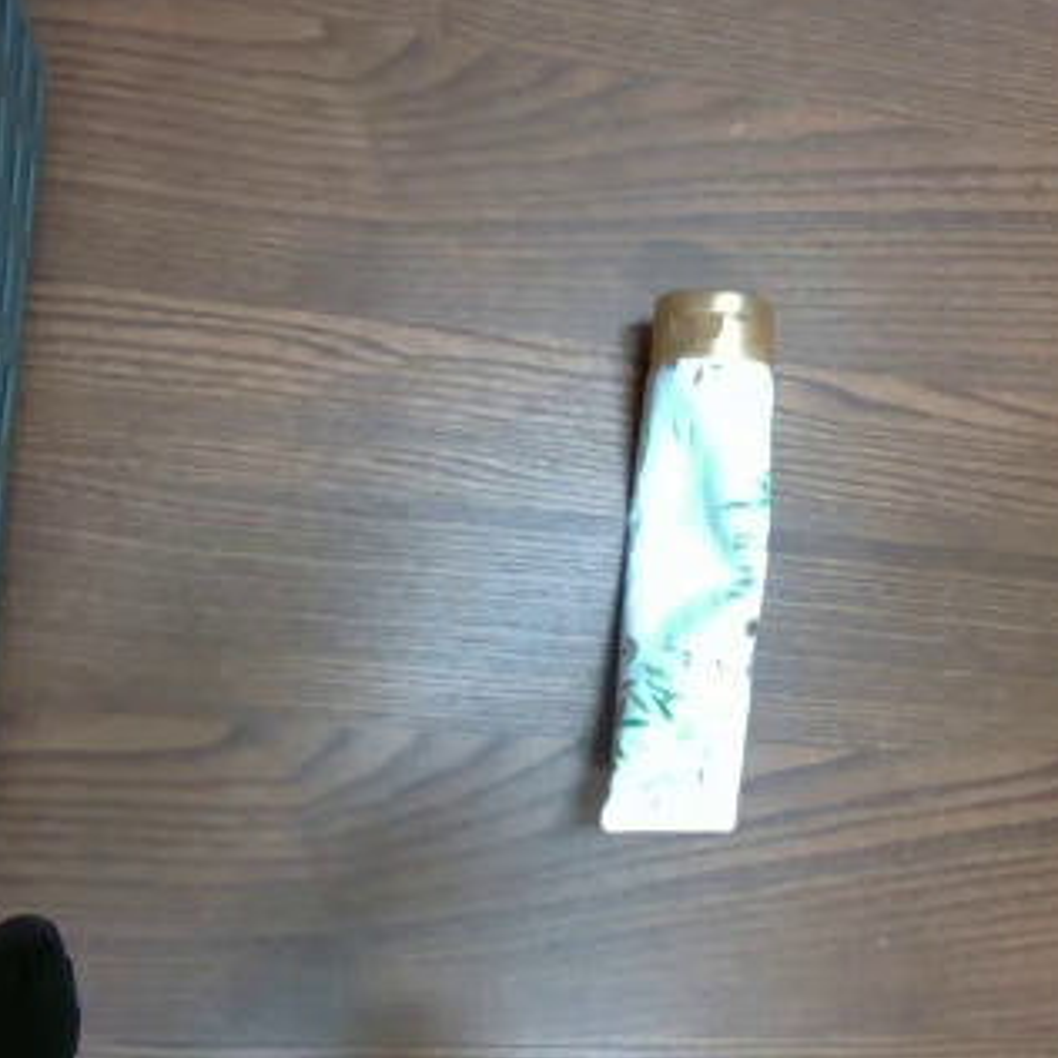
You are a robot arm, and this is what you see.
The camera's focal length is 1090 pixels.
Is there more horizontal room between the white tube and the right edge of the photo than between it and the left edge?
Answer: no
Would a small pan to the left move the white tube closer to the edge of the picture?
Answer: yes
